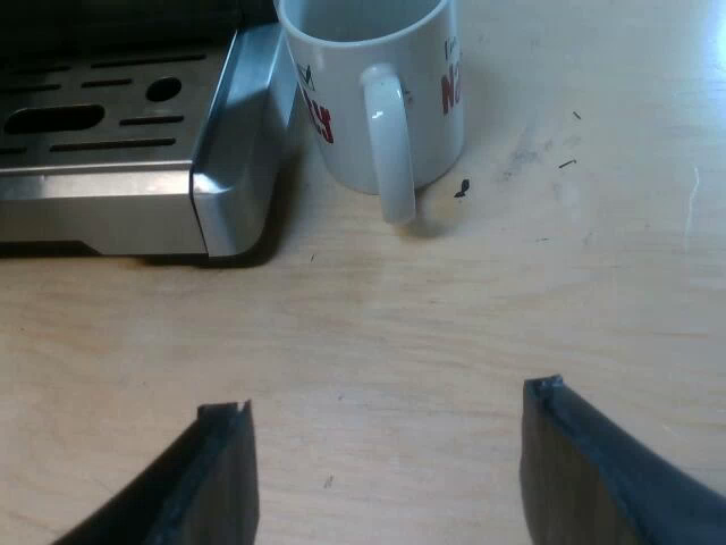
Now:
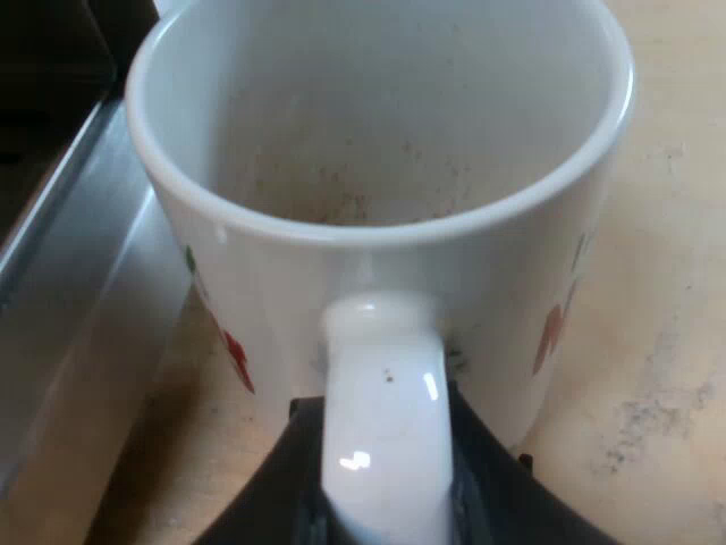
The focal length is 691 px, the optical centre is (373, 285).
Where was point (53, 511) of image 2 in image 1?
[256, 202]
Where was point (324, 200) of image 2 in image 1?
hidden
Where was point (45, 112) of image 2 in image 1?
[209, 37]
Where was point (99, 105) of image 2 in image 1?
[237, 31]
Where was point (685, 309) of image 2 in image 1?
[540, 111]
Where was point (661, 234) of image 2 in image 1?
[528, 80]
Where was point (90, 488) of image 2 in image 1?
[266, 200]
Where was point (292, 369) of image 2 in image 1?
[364, 107]
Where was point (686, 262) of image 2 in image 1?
[541, 91]
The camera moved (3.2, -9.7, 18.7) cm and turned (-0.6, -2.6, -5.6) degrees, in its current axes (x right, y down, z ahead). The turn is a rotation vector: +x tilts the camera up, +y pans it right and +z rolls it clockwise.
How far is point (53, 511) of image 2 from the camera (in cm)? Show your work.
In image 1: (256, 202)
Lens distortion: small
With the camera's turn undone = (256, 202) rotated by (0.6, 2.6, 5.6) degrees = (297, 186)
Parallax in y = 186 - 511 = -325 px
Pixels from centre = 186 - 285 = -99 px
Depth = (focal length × move down - pixels from centre × move ahead) / parallax = (691 × (-9.7) - (-99) × 18.7) / (-325) = (-6702.7 - (-1851.3)) / (-325) = -4851.4 / (-325) = 14.9 cm
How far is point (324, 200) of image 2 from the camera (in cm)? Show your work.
In image 1: hidden, so can't triangulate
Depth ≈ 17.7 cm
